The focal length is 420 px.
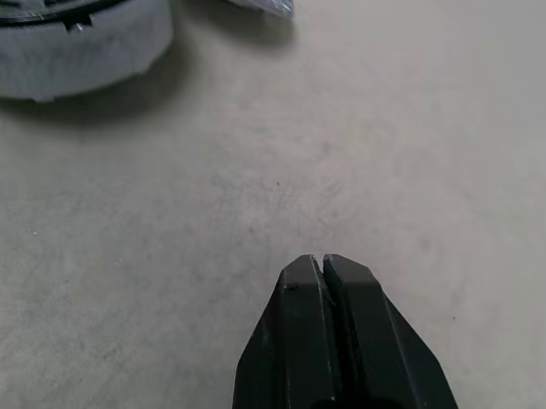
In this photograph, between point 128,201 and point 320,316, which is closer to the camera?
point 320,316

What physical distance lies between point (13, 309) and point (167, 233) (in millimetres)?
42

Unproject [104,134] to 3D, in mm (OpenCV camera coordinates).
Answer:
(-52, -22, 130)

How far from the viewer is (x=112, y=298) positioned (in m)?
0.107

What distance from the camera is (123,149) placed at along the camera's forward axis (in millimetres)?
129

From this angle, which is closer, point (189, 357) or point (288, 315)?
point (288, 315)

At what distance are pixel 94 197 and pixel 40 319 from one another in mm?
36

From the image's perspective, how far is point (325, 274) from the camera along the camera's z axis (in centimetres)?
8.4

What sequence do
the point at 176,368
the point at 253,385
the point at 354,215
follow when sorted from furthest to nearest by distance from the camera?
the point at 354,215, the point at 176,368, the point at 253,385

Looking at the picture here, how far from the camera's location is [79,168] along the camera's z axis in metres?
0.122

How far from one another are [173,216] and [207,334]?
36mm

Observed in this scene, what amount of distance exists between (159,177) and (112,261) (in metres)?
0.030

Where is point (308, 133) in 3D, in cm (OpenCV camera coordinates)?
(1.3, -2.6, 15.8)

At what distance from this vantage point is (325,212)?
0.142 m

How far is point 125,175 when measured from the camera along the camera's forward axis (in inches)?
4.92

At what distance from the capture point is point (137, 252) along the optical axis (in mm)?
115

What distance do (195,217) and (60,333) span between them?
4.7 centimetres

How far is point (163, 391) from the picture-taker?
0.099 m

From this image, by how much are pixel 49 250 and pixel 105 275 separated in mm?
16

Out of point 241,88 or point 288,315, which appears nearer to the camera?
point 288,315

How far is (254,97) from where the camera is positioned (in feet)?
0.515

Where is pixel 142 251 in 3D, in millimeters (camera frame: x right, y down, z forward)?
(-36, 13, 115)

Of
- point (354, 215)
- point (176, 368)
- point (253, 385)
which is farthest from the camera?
point (354, 215)
